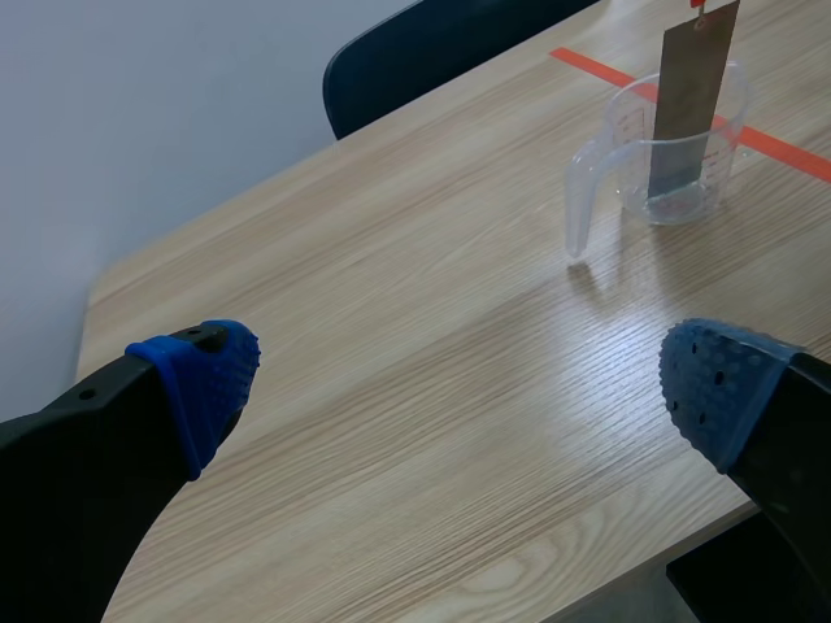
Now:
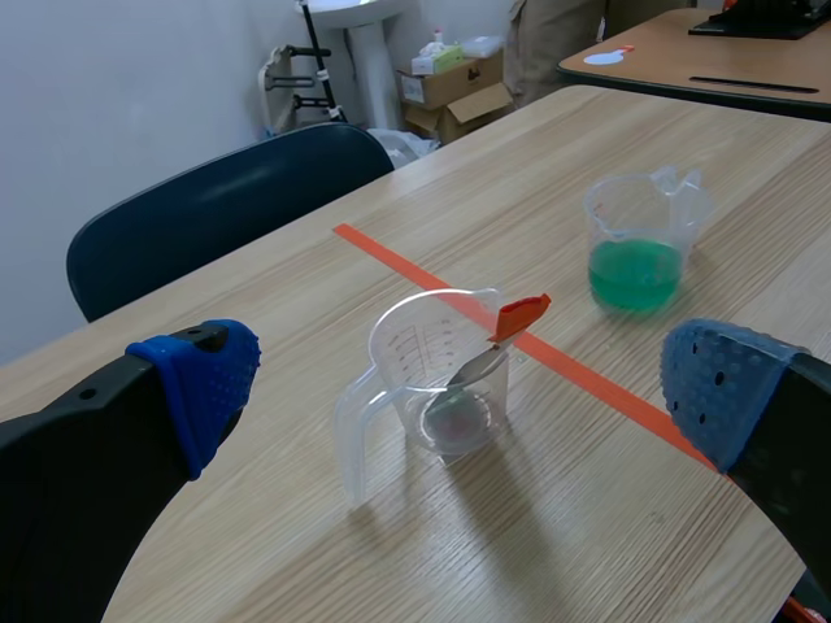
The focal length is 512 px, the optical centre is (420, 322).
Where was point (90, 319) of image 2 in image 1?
[338, 137]
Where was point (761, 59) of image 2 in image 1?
out of view
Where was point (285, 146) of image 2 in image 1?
out of view
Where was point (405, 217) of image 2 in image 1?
[626, 36]
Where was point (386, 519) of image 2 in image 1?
[600, 271]
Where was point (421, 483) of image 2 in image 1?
[635, 247]
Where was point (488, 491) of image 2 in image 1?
[700, 254]
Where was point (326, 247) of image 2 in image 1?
[543, 69]
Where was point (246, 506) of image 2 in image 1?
[481, 259]
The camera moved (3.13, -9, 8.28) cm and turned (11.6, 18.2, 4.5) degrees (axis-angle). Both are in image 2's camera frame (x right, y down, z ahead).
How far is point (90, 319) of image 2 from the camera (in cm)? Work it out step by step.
In image 1: (338, 137)
Lens distortion: small
With the camera's turn undone = (338, 137) rotated by (-11.6, -18.2, -4.5) degrees = (153, 248)
Disparity in y = 248 - 319 = -71 px
Pixels from centre = 248 - 322 = -74 px
Depth = (focal length × move down - pixels from centre × move ahead) / disparity = (512 × (-9) - (-74) × 8.28) / (-71) = (-4608 - (-612.72)) / (-71) = -3995.28 / (-71) = 56.3 cm
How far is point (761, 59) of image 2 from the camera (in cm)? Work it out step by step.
In image 1: out of view, so can't triangulate
Depth by eye ≈ 82.3 cm
